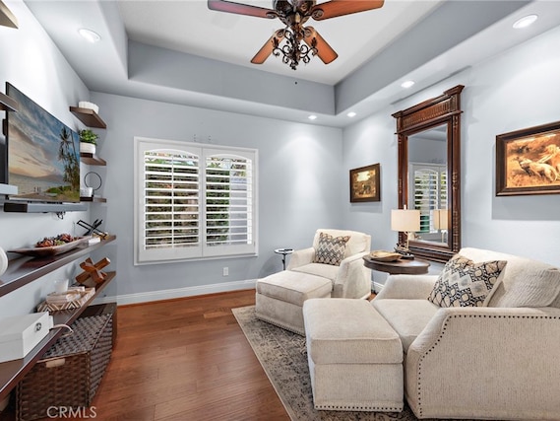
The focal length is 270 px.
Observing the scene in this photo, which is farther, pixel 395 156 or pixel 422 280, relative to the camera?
pixel 395 156

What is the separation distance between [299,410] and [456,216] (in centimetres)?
230

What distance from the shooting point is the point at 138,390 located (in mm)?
1818

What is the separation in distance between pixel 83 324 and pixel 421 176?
11.7 ft

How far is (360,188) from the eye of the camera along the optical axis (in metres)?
4.08

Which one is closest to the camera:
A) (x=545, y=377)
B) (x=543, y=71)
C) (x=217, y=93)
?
(x=545, y=377)

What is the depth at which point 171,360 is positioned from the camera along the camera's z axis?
2.17 metres

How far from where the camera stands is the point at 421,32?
261 centimetres

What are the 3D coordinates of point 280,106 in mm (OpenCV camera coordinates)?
(17, -1393, 3632)

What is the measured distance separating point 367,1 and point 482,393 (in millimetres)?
2401

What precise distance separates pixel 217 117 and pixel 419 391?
11.9ft

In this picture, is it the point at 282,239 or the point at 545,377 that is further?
the point at 282,239

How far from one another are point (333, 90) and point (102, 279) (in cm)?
370

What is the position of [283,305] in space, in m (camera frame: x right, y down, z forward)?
(0.04, 0.92, 2.64)

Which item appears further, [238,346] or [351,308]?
[238,346]

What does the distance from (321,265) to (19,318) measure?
262 cm

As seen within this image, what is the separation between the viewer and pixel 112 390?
1815mm

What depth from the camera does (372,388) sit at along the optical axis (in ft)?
5.18

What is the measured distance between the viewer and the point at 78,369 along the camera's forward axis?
1.65 meters

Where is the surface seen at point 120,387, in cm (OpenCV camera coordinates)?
(-108, 120, 184)

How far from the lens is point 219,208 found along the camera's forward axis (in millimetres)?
3744

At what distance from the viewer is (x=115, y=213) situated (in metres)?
3.29

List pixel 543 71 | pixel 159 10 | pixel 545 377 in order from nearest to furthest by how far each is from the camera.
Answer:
pixel 545 377 → pixel 543 71 → pixel 159 10
